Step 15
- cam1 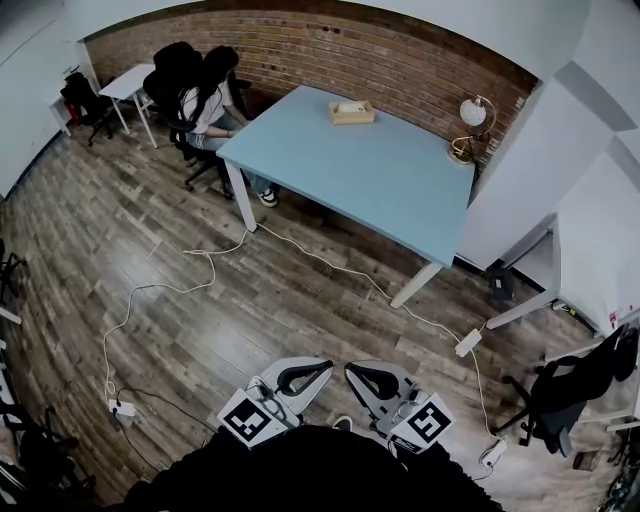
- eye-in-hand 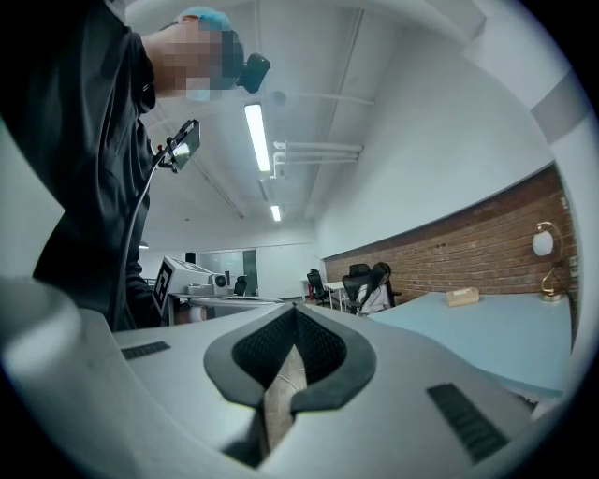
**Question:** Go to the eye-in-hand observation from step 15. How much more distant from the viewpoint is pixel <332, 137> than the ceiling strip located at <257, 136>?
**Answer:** About 0.40 m

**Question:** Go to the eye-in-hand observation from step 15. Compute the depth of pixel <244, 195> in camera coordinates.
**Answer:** About 3.75 m

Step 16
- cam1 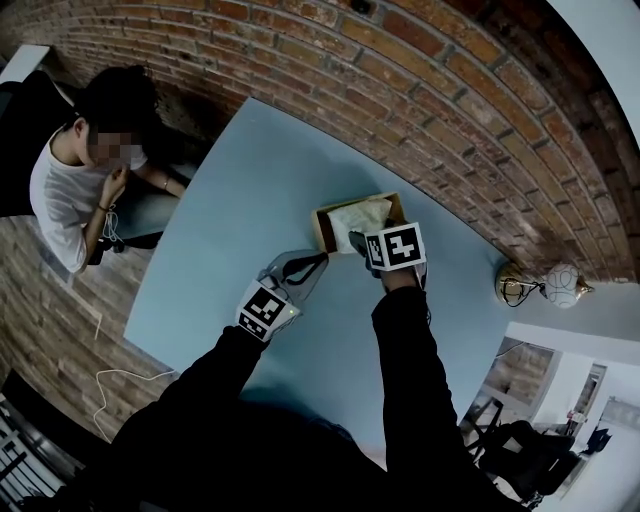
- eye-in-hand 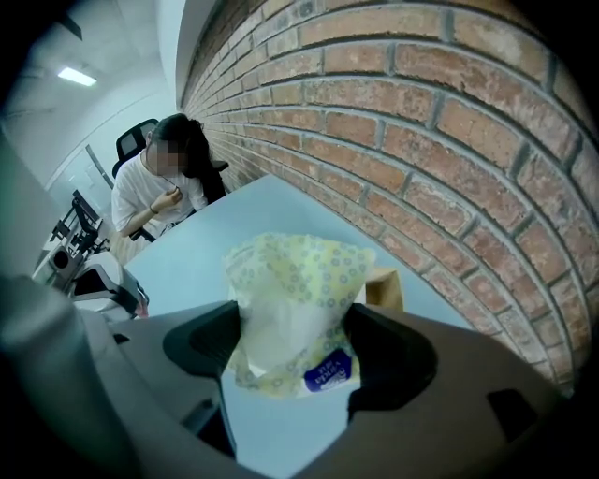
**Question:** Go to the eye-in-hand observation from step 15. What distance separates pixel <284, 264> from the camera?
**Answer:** About 4.89 m

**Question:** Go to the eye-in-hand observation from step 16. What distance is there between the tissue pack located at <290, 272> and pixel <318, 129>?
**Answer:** About 0.30 m

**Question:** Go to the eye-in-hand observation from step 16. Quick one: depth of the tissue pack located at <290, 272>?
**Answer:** About 0.08 m

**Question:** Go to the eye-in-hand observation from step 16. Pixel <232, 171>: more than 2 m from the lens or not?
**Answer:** No

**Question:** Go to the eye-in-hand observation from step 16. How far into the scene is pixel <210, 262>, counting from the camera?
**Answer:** About 0.30 m

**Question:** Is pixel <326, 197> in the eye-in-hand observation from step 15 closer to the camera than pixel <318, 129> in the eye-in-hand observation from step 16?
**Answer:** No

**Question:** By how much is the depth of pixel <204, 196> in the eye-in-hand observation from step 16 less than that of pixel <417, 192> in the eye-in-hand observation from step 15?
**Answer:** 0.33 m

